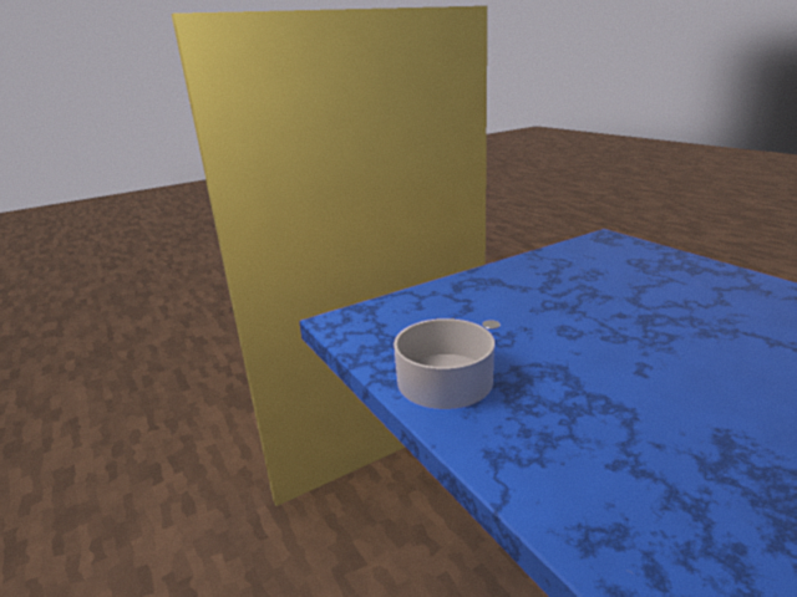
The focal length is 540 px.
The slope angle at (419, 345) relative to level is 89°.
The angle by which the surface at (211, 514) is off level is 0°.
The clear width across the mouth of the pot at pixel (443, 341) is 96 millimeters.
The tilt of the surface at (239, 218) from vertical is 0°.
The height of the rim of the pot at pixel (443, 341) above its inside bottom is 43 millimeters.
